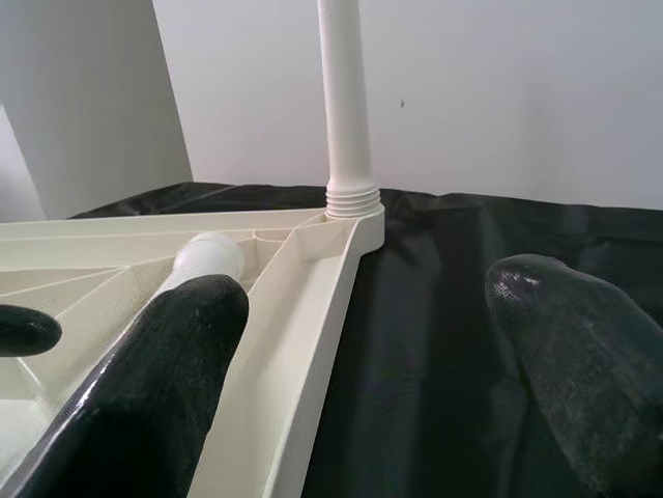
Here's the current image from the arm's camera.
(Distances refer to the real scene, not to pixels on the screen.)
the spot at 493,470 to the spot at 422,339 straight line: 0.097 m
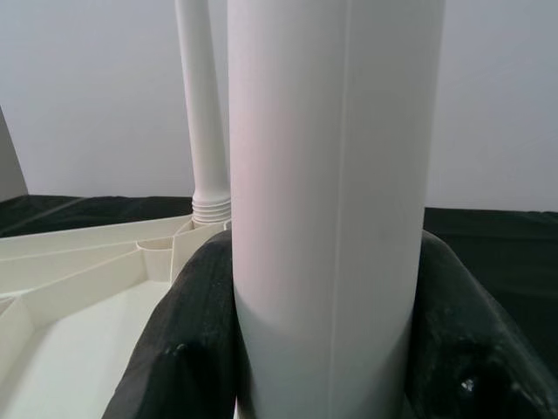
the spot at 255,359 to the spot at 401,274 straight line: 0.030 m
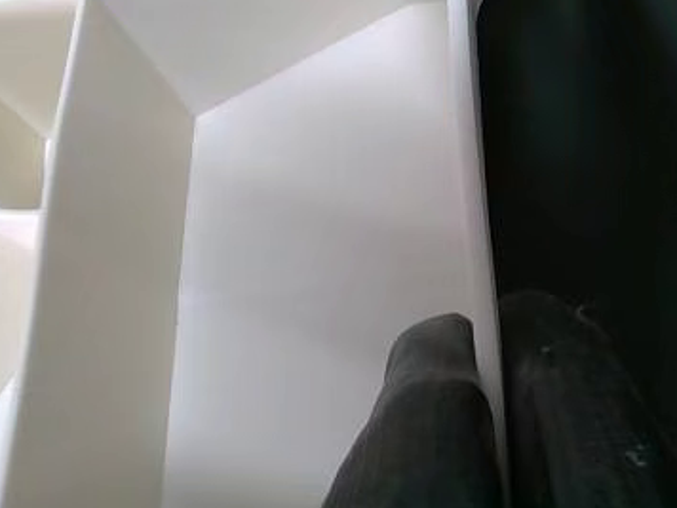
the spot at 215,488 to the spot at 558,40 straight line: 0.089 m
